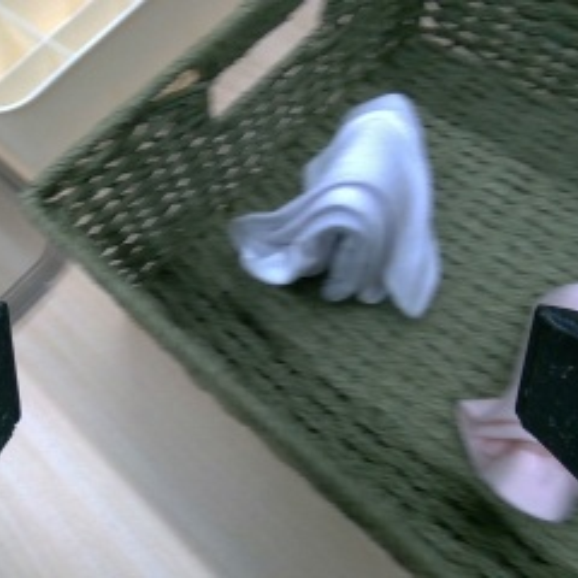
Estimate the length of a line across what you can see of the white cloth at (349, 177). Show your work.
Physical size ~ 9.2 cm
Opposite edges: (326, 296), (364, 105)
Size in the image = sqrt((364 - 326)**2 + (296 - 105)**2) = 195 px
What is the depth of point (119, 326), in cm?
28.8
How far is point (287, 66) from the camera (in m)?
0.26
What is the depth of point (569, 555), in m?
0.22
